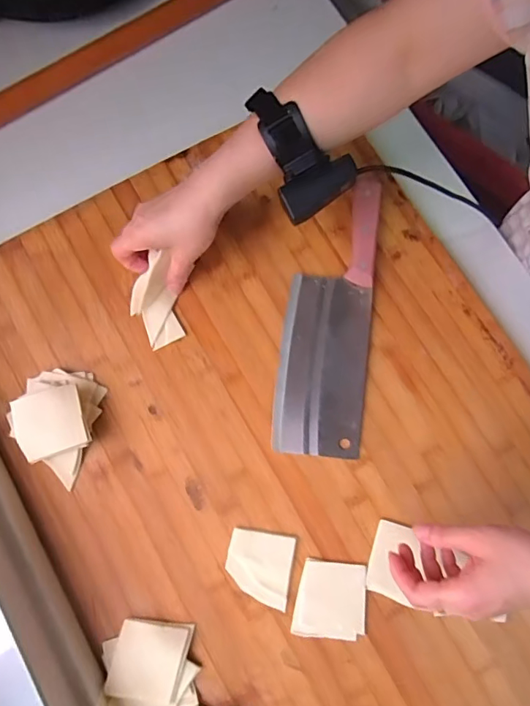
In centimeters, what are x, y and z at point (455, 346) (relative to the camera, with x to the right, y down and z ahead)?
(19.8, -0.7, 47.6)

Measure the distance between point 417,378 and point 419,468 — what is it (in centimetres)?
9.0

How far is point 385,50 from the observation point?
34.8 centimetres

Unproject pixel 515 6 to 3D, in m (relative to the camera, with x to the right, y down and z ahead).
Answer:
(0.144, -0.199, 0.267)

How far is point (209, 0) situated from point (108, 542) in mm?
644

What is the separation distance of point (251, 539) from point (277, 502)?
0.041m

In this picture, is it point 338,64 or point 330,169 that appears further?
point 330,169

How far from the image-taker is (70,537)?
453 millimetres

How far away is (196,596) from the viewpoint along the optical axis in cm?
42.2

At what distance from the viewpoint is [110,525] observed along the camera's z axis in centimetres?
44.8

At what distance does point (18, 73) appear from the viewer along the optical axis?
0.643 meters

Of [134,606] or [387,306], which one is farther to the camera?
[387,306]

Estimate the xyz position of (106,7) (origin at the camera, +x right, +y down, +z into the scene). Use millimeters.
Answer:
(-194, -427, 614)

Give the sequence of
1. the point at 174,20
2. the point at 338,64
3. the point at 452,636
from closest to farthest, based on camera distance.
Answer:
the point at 338,64
the point at 452,636
the point at 174,20

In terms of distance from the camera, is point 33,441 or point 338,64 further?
point 33,441

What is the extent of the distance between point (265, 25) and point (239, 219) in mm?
319

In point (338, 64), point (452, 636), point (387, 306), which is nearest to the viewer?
point (338, 64)

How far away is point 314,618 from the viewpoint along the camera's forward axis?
0.410 metres

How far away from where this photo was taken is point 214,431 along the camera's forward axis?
1.508 feet

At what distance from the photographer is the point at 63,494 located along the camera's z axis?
1.506ft

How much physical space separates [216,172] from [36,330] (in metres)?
0.244

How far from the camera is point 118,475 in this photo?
45.6 centimetres

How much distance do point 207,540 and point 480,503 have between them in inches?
10.14
